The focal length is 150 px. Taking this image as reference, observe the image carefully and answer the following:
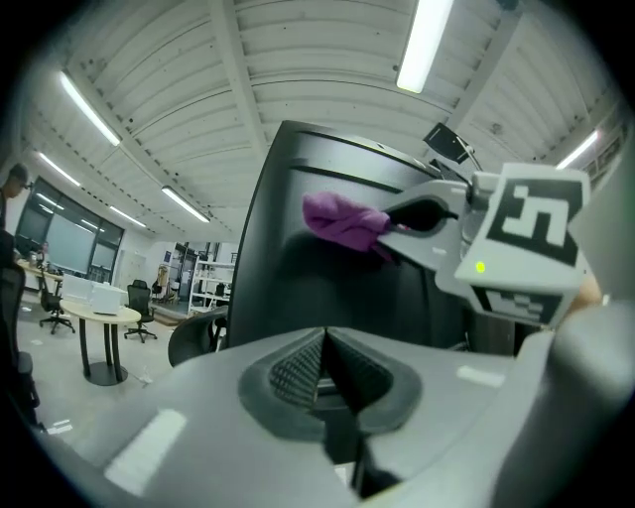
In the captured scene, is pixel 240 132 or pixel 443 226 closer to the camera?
pixel 443 226

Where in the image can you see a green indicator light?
(481, 265)

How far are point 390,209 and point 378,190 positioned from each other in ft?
0.422

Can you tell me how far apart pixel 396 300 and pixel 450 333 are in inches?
5.65

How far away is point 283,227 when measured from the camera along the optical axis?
0.681 ft

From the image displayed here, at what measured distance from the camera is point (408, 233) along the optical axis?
141 millimetres

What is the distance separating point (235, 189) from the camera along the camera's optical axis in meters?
2.219

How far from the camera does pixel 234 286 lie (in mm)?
171

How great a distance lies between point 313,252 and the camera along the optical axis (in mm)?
203

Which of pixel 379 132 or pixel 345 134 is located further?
pixel 379 132

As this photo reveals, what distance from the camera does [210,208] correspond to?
8.954 ft

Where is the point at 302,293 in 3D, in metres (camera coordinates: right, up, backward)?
(-0.022, -0.050, -0.182)

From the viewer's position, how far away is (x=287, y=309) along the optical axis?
173 millimetres

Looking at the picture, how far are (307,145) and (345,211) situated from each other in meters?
0.231

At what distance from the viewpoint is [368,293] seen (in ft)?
0.647

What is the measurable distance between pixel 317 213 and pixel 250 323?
15.2 centimetres

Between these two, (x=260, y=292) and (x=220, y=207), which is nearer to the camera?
(x=260, y=292)

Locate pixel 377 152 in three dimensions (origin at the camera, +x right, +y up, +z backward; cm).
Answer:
(14.8, 26.1, -33.0)
